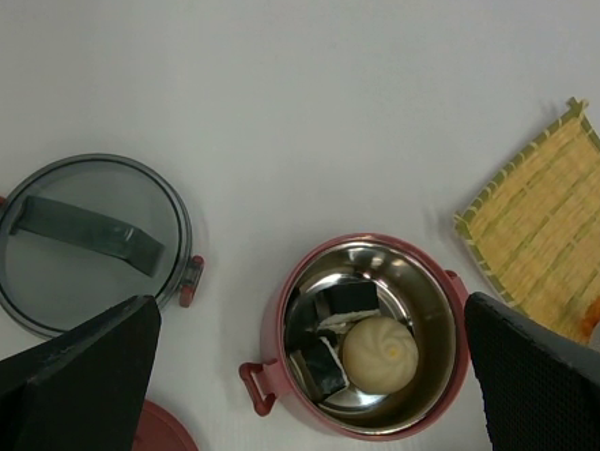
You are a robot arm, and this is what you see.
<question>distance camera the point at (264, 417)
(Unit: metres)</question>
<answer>Estimated at 0.393 m.</answer>
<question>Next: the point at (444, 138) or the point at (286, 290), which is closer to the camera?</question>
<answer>I'd say the point at (286, 290).</answer>
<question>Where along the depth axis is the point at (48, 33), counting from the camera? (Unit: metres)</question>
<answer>Its depth is about 0.451 m.</answer>
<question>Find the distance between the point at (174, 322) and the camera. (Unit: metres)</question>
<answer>0.400 m.</answer>
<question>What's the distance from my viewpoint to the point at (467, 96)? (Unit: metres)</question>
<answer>I'd estimate 0.537 m.</answer>
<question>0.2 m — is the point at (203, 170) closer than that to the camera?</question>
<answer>no</answer>
